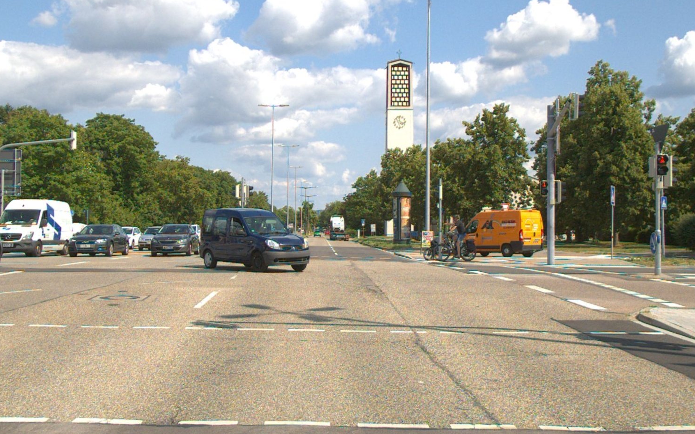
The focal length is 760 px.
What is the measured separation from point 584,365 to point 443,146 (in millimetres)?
57348

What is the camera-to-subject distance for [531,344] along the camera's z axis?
9270 millimetres

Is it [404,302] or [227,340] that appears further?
[404,302]

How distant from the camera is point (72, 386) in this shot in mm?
6640

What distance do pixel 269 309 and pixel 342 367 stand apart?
15.7 feet

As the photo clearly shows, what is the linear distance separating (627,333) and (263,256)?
12.3 m

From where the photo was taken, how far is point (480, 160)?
53.3 metres

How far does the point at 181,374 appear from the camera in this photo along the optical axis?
7.32 metres

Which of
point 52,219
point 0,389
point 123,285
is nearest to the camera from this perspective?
point 0,389

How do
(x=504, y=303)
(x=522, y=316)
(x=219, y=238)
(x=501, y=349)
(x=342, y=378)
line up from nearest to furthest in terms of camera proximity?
(x=342, y=378) → (x=501, y=349) → (x=522, y=316) → (x=504, y=303) → (x=219, y=238)

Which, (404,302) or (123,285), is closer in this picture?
(404,302)

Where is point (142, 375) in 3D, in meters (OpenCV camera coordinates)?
(-1.95, 1.43, 7.10)

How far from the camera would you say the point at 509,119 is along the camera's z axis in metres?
55.9

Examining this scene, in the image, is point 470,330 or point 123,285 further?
point 123,285

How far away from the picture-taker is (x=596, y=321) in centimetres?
1141

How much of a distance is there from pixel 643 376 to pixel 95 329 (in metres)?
6.68

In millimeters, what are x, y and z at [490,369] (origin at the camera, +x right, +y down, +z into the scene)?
(1470, 1500, 7853)

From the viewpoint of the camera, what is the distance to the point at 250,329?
1021 cm

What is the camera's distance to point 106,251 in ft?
107

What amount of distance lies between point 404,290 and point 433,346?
6740 mm

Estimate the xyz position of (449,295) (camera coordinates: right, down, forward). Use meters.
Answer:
(1.99, 1.48, 14.88)

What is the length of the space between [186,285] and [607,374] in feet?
34.7

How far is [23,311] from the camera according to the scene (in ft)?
37.9
